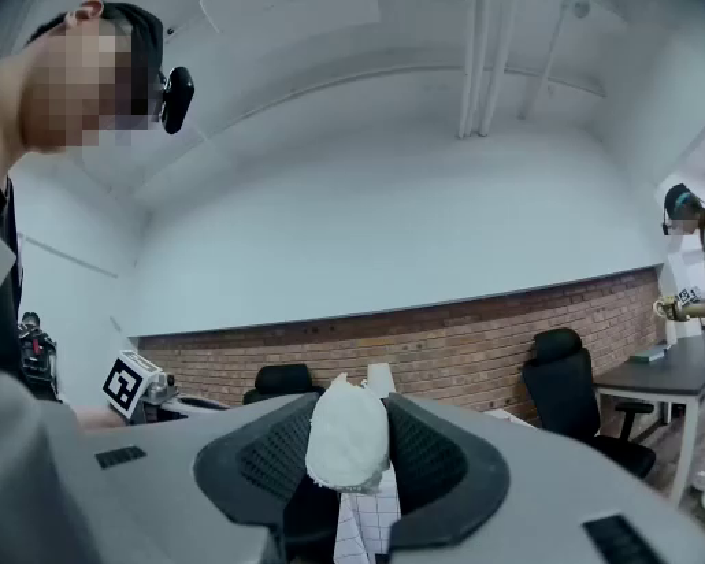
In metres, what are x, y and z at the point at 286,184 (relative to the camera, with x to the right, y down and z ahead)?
(-0.546, -0.823, 1.608)

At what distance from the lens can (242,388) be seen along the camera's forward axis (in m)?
1.31

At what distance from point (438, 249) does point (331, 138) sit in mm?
1394

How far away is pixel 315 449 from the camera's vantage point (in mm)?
85

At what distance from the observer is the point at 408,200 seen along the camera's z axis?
1.33 meters

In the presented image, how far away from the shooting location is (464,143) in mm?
1406

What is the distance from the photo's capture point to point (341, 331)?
1303 mm

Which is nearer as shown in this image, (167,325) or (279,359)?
(279,359)

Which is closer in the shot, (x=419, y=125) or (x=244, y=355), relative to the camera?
(x=244, y=355)

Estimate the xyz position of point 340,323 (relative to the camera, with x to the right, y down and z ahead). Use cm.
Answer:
(-8.0, 27.2, 132.1)

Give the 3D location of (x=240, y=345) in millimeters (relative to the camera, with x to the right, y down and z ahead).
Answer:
(-861, 480, 1420)

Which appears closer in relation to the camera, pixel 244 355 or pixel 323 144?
pixel 244 355

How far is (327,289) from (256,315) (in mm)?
530

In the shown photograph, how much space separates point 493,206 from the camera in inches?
47.39

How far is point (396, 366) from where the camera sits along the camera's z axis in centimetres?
116.9

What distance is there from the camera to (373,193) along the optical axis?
140.2cm

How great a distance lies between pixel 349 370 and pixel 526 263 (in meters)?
1.29

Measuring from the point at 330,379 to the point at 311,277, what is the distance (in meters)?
0.67

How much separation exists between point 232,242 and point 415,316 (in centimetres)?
151.3

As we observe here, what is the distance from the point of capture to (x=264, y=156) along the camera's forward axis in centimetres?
180.3

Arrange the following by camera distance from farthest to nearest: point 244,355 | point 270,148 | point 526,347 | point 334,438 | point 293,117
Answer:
point 270,148
point 293,117
point 244,355
point 526,347
point 334,438

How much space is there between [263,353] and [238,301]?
0.41 metres

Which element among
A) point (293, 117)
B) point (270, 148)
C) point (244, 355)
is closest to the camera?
point (244, 355)
